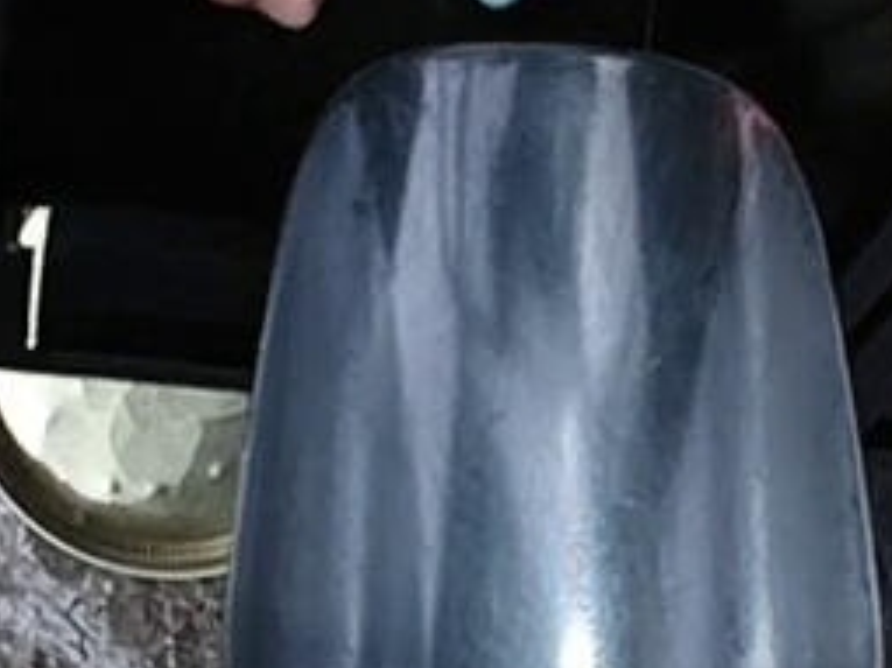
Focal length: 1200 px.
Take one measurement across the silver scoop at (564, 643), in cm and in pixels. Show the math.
Real size ≈ 5.6 cm
Edges: (229, 643), (876, 643)
Apparent size = 876 - 229 = 647 px
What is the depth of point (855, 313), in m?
0.159
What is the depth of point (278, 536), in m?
0.101
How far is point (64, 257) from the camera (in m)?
0.133
